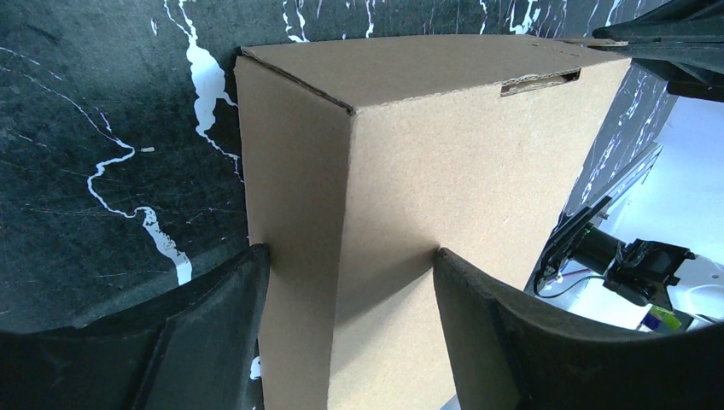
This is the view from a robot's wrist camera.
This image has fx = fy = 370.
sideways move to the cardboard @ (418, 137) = right by 20 millimetres
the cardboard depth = 103 millimetres
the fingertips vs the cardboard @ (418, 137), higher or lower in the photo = lower
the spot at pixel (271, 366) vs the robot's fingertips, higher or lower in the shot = lower
